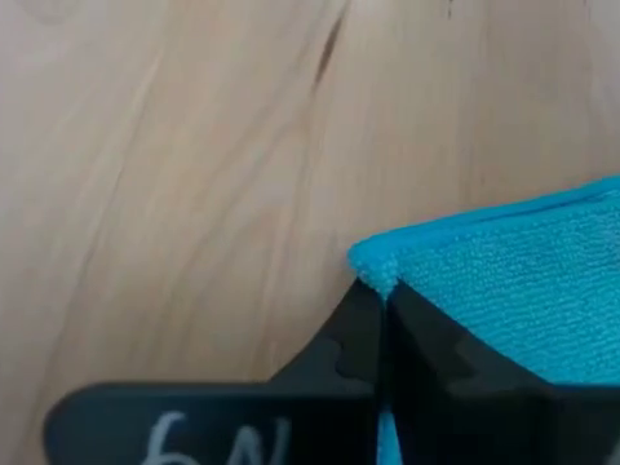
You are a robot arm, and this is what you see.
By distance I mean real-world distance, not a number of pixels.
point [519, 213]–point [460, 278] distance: 29 millimeters
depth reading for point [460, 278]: 109 millimeters
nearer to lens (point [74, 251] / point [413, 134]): point [74, 251]
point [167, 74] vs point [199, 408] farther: point [167, 74]
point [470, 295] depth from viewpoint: 109 millimeters
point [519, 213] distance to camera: 119 millimeters
